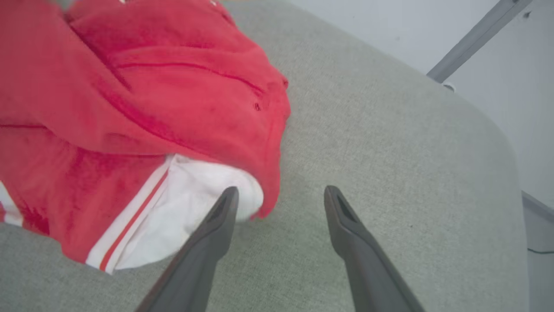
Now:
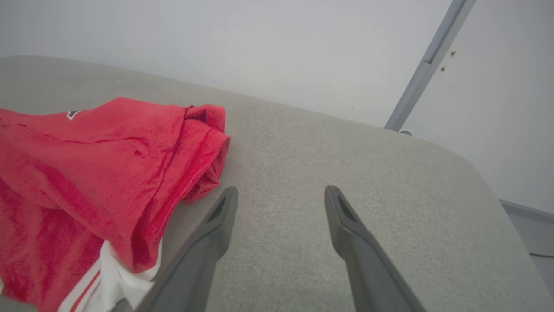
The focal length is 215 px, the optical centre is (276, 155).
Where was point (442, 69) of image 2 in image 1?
[526, 15]
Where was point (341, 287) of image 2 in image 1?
[317, 251]
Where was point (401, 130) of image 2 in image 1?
[445, 83]
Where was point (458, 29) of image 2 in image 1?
out of view
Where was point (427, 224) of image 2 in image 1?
[436, 204]
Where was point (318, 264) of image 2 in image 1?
[298, 222]
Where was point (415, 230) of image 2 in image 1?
[420, 207]
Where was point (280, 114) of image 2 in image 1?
[302, 25]
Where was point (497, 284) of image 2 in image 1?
[484, 283]
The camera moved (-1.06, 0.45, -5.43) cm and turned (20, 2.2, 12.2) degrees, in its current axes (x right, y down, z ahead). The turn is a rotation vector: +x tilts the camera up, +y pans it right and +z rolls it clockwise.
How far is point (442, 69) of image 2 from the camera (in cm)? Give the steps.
In image 1: (526, 15)
Lens distortion: too large to triangulate
Depth by eye ≈ 54.1 cm
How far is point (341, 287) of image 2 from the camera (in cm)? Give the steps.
In image 1: (317, 251)
Lens distortion: small
Without the rotation = (317, 251) rotated by (-20, -2.2, -12.2) degrees = (351, 346)
Shift in y = 346 − 287 = 59 px
Pixels from centre = 346 − 155 = 191 px
Depth = (focal length × move down − pixels from centre × move ahead) / shift = (215 × 0.45 − 191 × (-5.43)) / 59 = (96.75 − (-1037.13)) / 59 = 1133.88 / 59 = 19.2 cm
